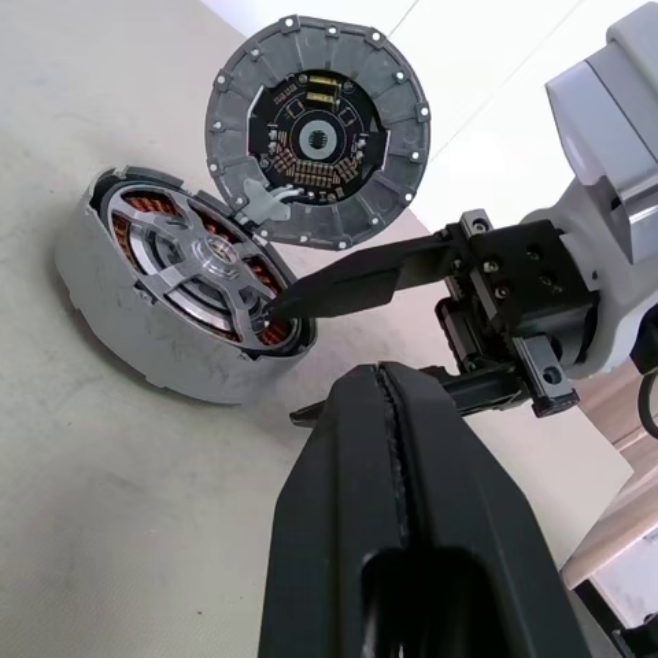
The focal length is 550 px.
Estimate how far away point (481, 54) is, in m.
0.79
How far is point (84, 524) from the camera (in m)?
0.12
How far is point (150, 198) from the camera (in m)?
0.19
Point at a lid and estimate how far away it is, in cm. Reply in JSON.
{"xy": [320, 113], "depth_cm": 21.1}
